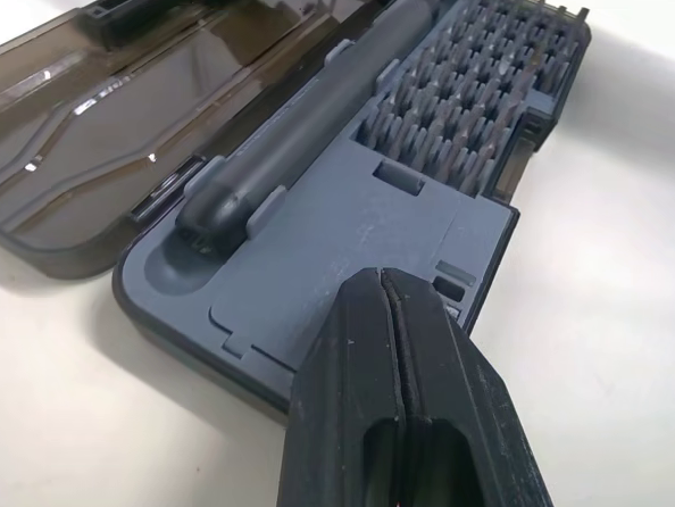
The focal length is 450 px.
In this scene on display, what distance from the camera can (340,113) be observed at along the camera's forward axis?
0.139 m

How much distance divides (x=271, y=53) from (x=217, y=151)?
0.209ft

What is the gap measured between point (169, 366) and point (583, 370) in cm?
10.6

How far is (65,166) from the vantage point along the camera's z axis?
0.426 feet

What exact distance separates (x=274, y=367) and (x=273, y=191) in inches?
1.84

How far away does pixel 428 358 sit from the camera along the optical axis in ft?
0.209

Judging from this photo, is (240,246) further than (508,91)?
No

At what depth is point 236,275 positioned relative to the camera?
107 mm

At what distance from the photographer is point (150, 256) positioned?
0.355 ft

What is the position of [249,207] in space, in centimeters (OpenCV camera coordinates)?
(-2.2, -1.1, 11.2)

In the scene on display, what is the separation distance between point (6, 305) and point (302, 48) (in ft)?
0.444

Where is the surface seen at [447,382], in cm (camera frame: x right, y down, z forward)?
(1.5, 1.7, 6.1)

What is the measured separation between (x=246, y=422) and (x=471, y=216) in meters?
0.079

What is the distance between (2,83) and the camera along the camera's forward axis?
14.7 cm

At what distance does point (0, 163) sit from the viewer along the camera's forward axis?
0.127 meters

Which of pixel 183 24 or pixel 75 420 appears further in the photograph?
pixel 183 24

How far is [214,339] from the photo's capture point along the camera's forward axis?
97mm

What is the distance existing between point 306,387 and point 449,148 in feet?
0.333

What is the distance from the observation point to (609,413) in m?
0.115

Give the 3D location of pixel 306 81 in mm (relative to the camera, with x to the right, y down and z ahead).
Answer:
(-11, -59, 155)
